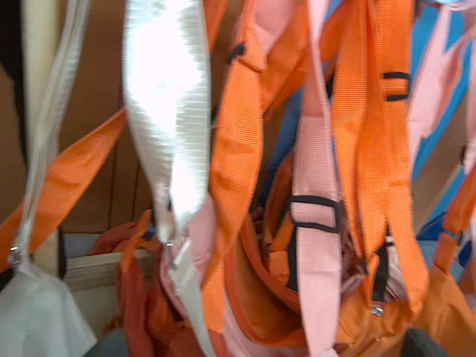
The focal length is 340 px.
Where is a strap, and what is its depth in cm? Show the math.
Location: (168, 106)
Endpoints: (123, 71), (209, 69)
Size in the image = sqrt((209 - 123)^2 + (71 - 69)^2) = 86 px
True size ≈ 5.1 cm
Distance from the camera = focal length * true size / size in the image = 340 * 5.1 / 86 = 20.2 cm
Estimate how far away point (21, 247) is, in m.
0.206
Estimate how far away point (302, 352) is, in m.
0.349
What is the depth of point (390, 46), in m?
0.269
